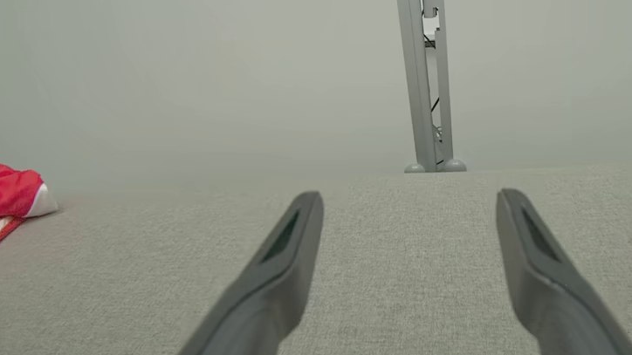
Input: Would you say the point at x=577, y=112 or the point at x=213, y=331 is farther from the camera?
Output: point at x=577, y=112
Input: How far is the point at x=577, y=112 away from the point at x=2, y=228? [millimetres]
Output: 765
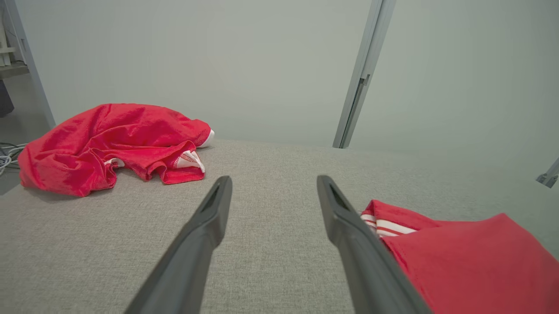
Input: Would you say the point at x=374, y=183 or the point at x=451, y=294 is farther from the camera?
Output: point at x=374, y=183
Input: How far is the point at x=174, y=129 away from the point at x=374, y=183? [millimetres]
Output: 340
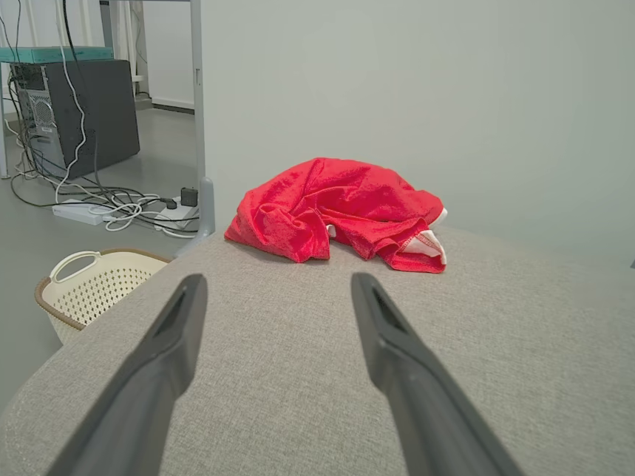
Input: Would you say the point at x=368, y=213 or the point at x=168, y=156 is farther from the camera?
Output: point at x=168, y=156
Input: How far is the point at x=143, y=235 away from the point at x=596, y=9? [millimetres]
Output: 1294
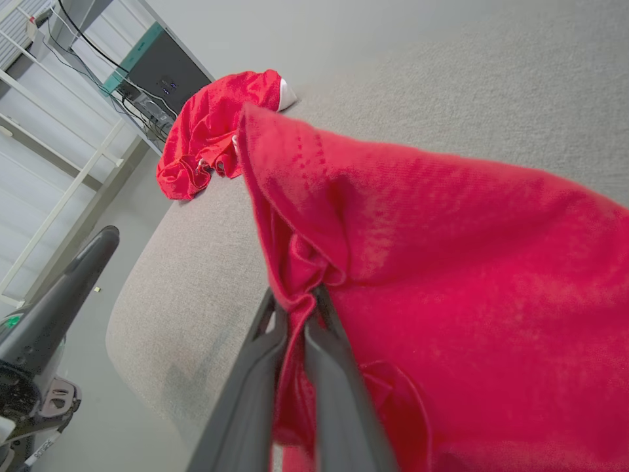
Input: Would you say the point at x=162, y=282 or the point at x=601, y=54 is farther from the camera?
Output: point at x=162, y=282
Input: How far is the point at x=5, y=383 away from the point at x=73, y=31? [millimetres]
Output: 1486
